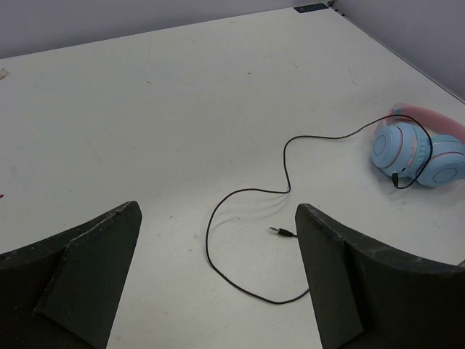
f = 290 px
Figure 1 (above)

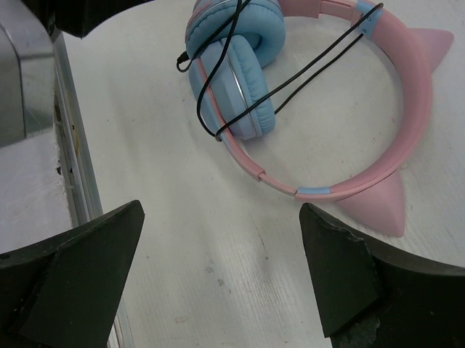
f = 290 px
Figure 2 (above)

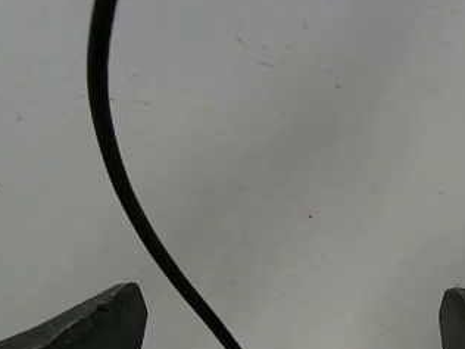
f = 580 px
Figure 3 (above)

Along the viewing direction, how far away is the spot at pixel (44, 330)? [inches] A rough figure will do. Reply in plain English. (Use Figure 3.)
From where the picture was taken, the spot at pixel (44, 330) is about 4 inches away.

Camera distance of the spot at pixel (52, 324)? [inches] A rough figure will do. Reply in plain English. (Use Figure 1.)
The camera sees the spot at pixel (52, 324) at a depth of 3 inches.

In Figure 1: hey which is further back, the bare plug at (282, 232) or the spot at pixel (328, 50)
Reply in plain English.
Checking the bare plug at (282, 232) against the spot at pixel (328, 50), the farther from the camera turns out to be the spot at pixel (328, 50).

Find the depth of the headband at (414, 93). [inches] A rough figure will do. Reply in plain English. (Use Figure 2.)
The headband at (414, 93) appears at a camera distance of 8 inches.

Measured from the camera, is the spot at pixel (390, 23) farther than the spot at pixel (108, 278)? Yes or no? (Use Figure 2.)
yes

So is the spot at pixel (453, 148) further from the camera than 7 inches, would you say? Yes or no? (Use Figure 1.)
yes

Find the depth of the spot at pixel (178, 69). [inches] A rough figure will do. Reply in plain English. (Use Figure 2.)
The spot at pixel (178, 69) lies at roughly 12 inches from the camera.

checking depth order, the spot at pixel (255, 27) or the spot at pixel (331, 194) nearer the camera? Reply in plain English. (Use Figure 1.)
Comparing the spot at pixel (255, 27) and the spot at pixel (331, 194), the smaller distance from the camera belongs to the spot at pixel (331, 194).

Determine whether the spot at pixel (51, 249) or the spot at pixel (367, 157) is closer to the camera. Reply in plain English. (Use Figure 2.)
Comparing how far the spot at pixel (51, 249) and the spot at pixel (367, 157) are from the camera, the nearer is the spot at pixel (51, 249).

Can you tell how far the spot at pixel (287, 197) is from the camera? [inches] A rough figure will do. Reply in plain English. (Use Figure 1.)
The distance from the camera to the spot at pixel (287, 197) is 17 inches.

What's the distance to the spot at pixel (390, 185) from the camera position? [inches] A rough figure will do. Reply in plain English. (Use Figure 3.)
From where the picture was taken, the spot at pixel (390, 185) is about 15 inches away.

